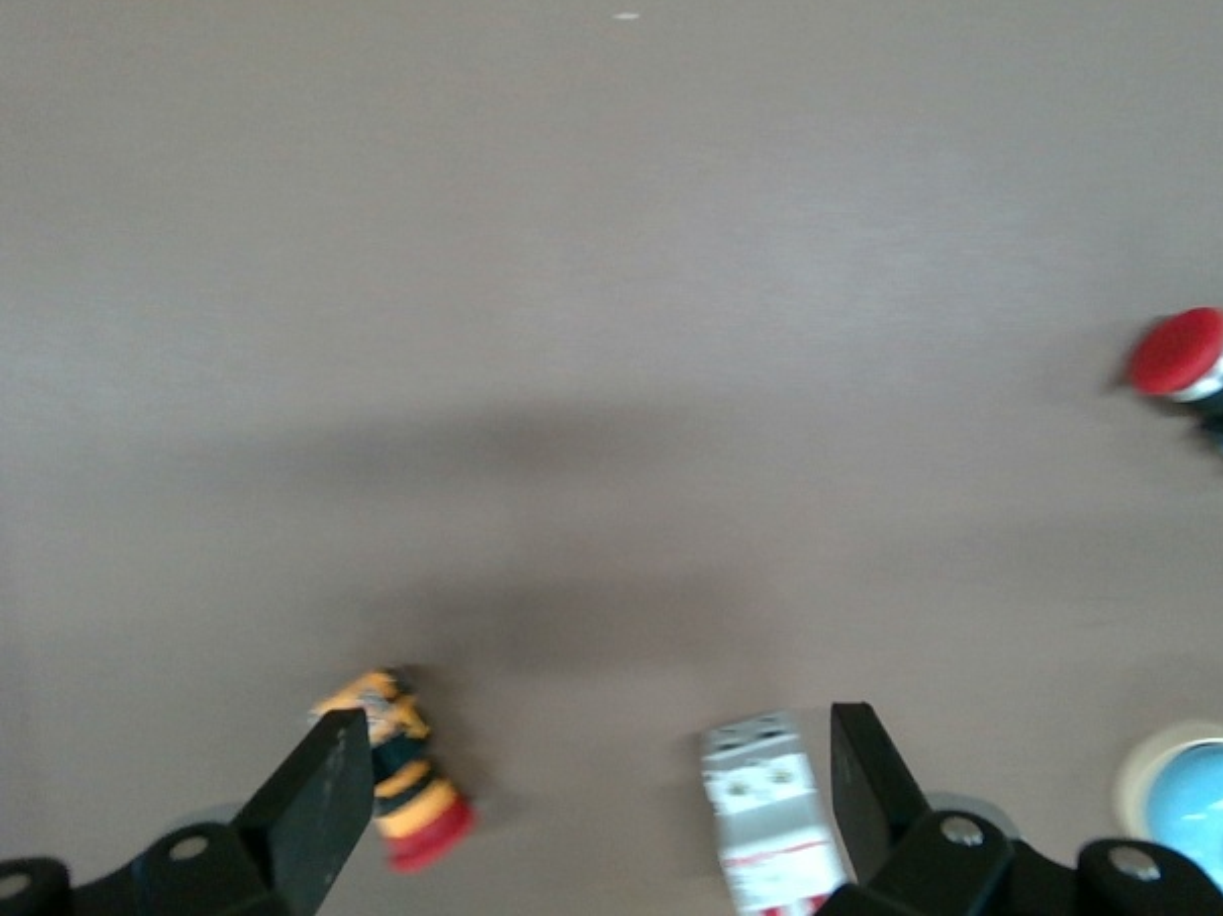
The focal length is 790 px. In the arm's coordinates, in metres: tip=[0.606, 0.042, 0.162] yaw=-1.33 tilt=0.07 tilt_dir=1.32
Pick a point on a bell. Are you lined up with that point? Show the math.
Bell: at (1213, 805)
Spot straight below the gripper: (646, 542)
Error right in the image ≈ 0.221 m
Error up in the image ≈ -0.099 m
Image right, in the arm's axes = (cos(yaw), sin(yaw)) = (cos(-1.33), sin(-1.33)) = (0.238, -0.971)
Image up, in the arm's axes = (-sin(yaw), cos(yaw)) = (0.971, 0.238)
Move = error right · image right + error up · image up = 0.221 · (0.238, -0.971) + (-0.099) · (0.971, 0.238) = (-0.044, -0.238) m
Target = tip + move = (0.606, 0.042) + (-0.044, -0.238) = (0.562, -0.196) m
Distance to move = √((-0.044)² + (-0.238)²) = 0.242 m
Lined up (within 0.02 m)? 0.242 ≥ 0.02, so no
